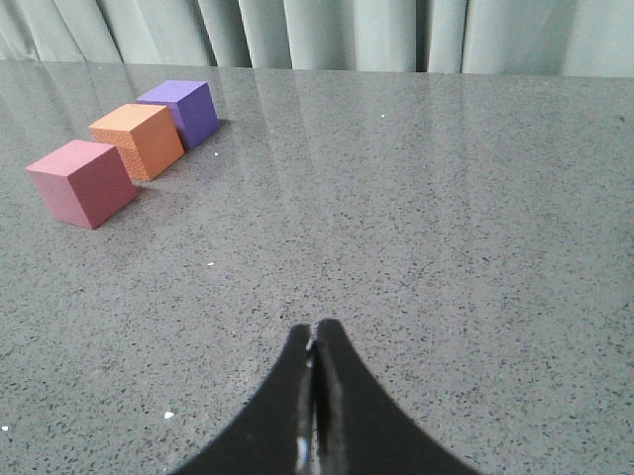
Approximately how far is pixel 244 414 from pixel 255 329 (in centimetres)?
26.1

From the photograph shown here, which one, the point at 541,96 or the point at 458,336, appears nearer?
the point at 458,336

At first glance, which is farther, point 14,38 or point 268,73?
point 14,38

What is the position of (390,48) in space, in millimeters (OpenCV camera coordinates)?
(105, -242, 669)

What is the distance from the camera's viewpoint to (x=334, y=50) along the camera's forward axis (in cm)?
74.4

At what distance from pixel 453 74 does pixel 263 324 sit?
1.512 feet

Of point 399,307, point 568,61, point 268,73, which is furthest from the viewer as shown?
point 268,73

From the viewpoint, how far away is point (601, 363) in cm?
27.7

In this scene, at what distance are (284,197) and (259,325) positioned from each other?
159 millimetres

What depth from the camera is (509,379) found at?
0.277 meters

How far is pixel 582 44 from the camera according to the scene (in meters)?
0.594

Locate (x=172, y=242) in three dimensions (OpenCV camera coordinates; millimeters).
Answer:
(-124, 15, 429)

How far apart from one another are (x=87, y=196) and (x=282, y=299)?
22.5cm

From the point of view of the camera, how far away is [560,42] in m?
0.604

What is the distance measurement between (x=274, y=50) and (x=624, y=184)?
0.558 m

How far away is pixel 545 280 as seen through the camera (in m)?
0.333

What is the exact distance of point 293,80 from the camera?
711 millimetres

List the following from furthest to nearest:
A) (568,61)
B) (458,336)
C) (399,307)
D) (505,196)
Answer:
(568,61) → (505,196) → (399,307) → (458,336)

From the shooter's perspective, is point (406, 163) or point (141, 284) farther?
point (406, 163)

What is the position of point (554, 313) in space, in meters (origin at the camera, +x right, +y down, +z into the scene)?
(0.151, 0.055, 0.309)

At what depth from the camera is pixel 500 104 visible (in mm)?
553

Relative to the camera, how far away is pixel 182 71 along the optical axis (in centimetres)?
81.5

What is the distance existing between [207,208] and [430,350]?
258 mm
